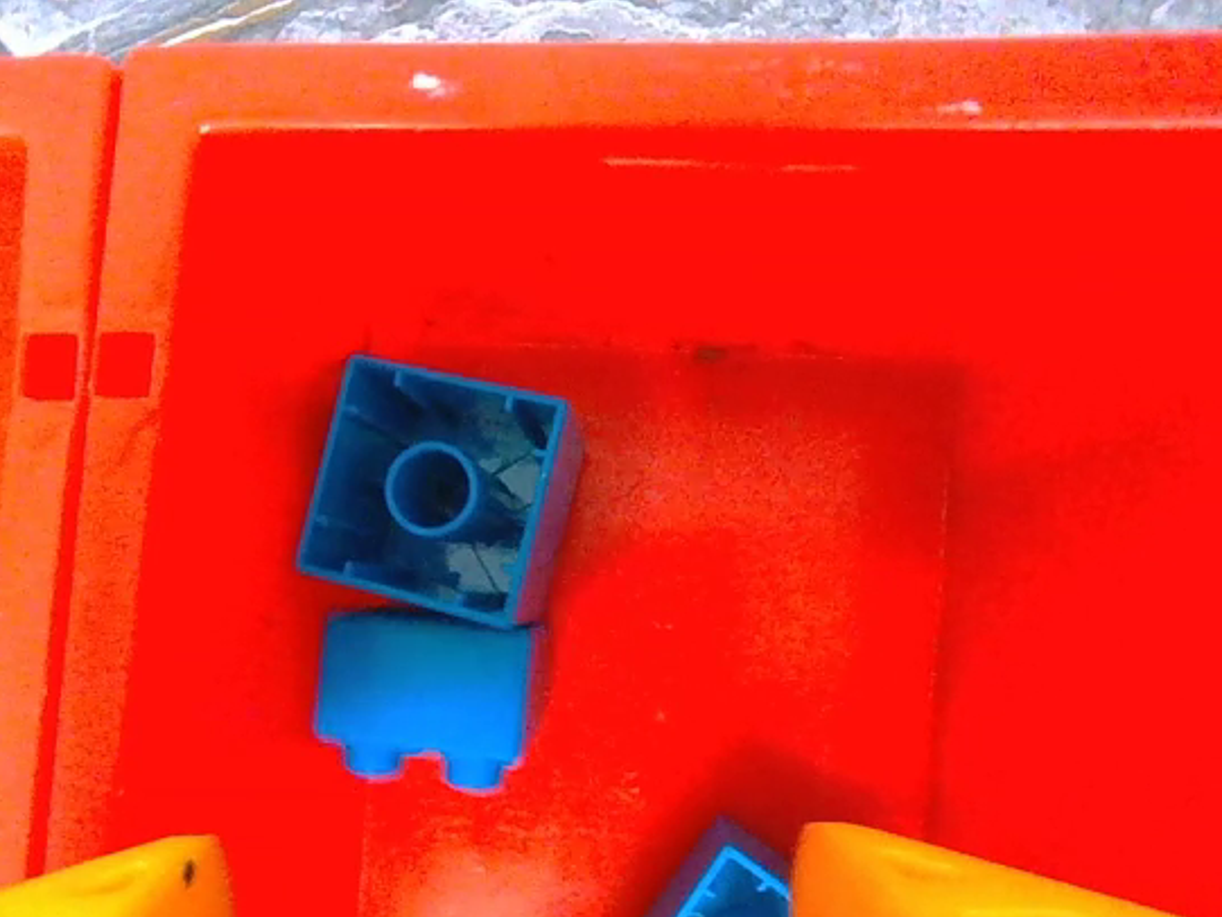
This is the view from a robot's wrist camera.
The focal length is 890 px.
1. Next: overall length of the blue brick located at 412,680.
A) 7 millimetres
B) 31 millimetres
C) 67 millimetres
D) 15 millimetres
B
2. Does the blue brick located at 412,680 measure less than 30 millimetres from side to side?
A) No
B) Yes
B
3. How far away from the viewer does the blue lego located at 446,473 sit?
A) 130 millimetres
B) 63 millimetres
A
